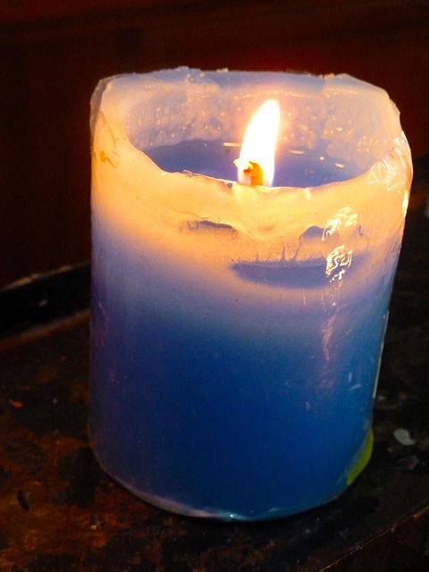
Measured from the camera, the candle @ (x=239, y=286) is 24.2 centimeters away.
The spot at (x=363, y=152) has a depth from the camera of 28.0 centimeters.
Of the flame @ (x=260, y=143) and the spot at (x=69, y=82), the one farther from the camera is the spot at (x=69, y=82).
Along the camera's viewing axis, the spot at (x=348, y=222) is 24.1 centimeters out.
From the look of it, the spot at (x=189, y=216) is 23.8 centimeters from the camera.
The direct distance between the spot at (x=363, y=152) and the flame @ (x=260, y=143) works out to 3.2 centimeters.
Measured in 3D, the distance from the candle @ (x=239, y=286) to the spot at (x=69, y=82) is 12.8 centimeters.
